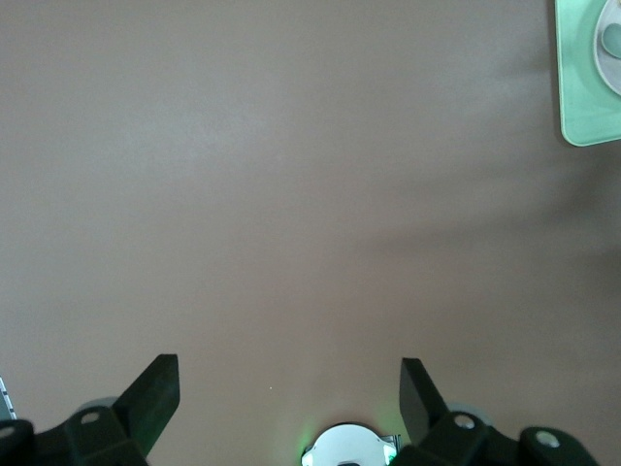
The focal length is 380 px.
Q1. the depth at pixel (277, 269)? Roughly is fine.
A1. 67cm

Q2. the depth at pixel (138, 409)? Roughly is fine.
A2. 12cm

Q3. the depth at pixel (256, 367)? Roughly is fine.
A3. 71cm

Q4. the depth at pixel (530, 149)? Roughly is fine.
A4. 61cm

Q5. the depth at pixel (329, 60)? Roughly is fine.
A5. 59cm

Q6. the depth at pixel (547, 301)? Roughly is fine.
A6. 67cm

